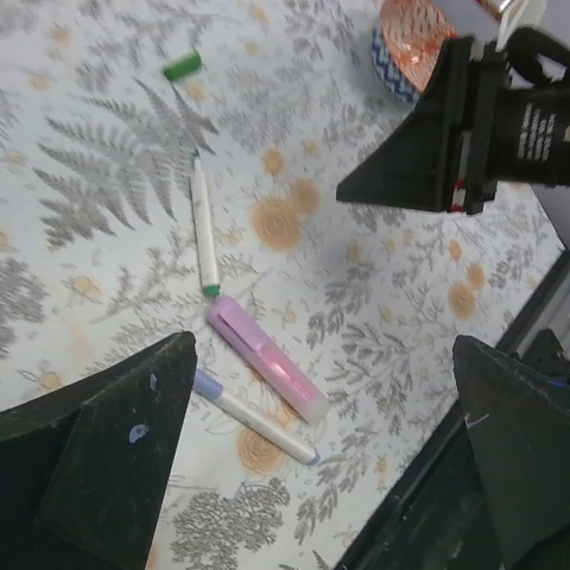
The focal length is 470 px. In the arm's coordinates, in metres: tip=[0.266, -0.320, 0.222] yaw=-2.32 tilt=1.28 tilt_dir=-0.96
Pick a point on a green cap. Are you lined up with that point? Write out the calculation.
Green cap: pixel (181, 65)
Going straight down, the gripper lands at: (159, 398)
Error right in the image ≈ -0.019 m, ignoring height (the point only appears right of the landing spot because of the viewpoint)
Error up in the image ≈ 0.247 m
Image right, in the arm's axes = (cos(yaw), sin(yaw)) = (cos(-2.32), sin(-2.32)) = (-0.681, -0.732)
Image up, in the arm's axes = (-sin(yaw), cos(yaw)) = (0.732, -0.681)
Move = error right × image right + error up × image up = -0.019 × (-0.681, -0.732) + 0.247 × (0.732, -0.681) = (0.194, -0.154) m
Target = tip + move = (0.266, -0.320) + (0.194, -0.154) = (0.460, -0.474) m
Length of the move = √(0.194² + (-0.154)²) = 0.248 m
Lined up (within 0.02 m)? 0.248 ≥ 0.02, so no
